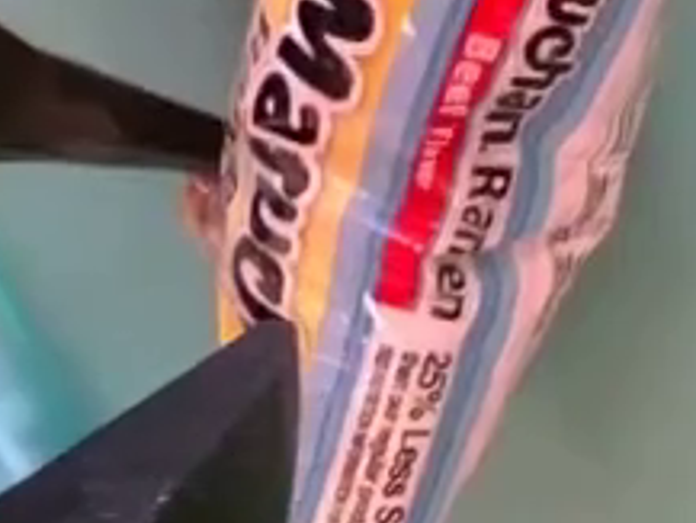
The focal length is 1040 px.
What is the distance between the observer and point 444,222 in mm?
129

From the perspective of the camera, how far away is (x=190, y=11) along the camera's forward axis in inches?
10.37

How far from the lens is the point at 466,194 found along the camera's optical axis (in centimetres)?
12.8

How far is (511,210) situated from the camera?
0.428 ft

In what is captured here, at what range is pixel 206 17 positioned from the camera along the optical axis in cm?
26.0

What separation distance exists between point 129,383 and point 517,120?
0.215 metres

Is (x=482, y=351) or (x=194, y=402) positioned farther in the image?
(x=482, y=351)

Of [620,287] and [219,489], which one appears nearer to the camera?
[219,489]

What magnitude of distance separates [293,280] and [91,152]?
0.070 m

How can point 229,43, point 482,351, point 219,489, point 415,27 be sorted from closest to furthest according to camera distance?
point 219,489, point 415,27, point 482,351, point 229,43

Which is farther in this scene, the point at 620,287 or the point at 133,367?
the point at 133,367

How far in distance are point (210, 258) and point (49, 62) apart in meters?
0.103

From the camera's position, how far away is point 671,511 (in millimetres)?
192

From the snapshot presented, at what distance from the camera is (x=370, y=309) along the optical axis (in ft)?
0.444

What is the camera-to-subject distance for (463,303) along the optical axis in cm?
13.5

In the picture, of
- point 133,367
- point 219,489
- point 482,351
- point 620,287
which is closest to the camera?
point 219,489

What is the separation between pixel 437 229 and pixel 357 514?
0.141 feet

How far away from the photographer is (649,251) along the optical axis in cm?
18.5

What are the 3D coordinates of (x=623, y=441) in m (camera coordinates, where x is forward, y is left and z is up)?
(0.197, -0.053, -0.034)

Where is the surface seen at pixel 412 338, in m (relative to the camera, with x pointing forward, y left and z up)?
(0.136, -0.009, -0.010)

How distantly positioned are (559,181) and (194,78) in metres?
0.155

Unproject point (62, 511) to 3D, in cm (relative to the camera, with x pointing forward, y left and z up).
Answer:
(7.0, 1.8, -1.6)

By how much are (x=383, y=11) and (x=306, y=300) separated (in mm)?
41
